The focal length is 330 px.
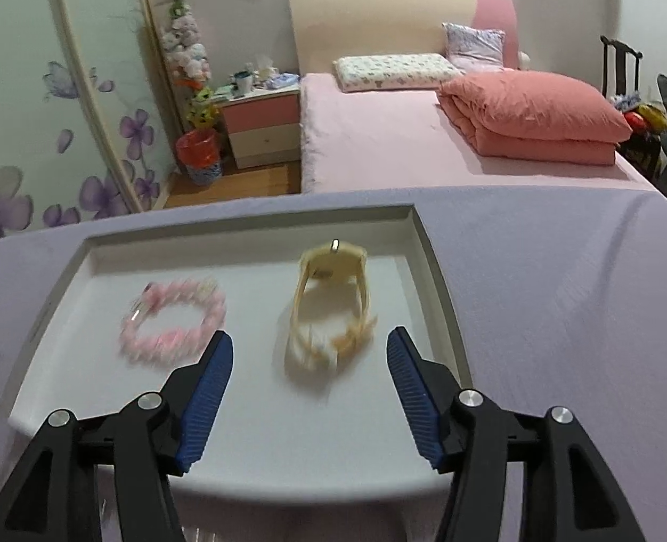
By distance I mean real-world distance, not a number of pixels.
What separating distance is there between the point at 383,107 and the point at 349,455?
1424mm

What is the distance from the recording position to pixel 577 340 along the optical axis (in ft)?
0.64

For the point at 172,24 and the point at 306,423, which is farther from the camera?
the point at 172,24

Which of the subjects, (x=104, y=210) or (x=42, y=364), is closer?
(x=42, y=364)

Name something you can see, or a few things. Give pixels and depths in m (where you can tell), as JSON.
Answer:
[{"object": "pale yellow watch", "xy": [330, 312], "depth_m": 0.235}, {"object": "lavender cloth", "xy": [578, 333], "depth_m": 0.199}, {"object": "pink bead bracelet", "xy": [176, 320]}, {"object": "pink bed", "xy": [418, 141], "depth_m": 1.068}, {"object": "white tray", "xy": [434, 280], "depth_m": 0.218}, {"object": "nightstand", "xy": [263, 120], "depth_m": 1.700}]

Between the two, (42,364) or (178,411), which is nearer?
(178,411)

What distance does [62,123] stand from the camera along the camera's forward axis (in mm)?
878

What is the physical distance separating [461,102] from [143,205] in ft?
5.30

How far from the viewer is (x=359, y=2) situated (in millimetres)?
1447

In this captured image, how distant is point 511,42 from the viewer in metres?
1.55

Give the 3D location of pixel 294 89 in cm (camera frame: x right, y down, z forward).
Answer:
(-19.8, -98.6, 158.9)

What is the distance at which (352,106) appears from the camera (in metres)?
1.33

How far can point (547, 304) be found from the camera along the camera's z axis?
0.22m

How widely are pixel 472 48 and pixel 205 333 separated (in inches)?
83.96

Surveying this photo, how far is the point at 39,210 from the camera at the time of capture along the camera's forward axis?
802 millimetres

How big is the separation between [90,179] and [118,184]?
8.19 inches

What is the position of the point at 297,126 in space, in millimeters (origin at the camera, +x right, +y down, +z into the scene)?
(-197, -820, 1740)

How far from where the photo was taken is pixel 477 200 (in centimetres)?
31.7
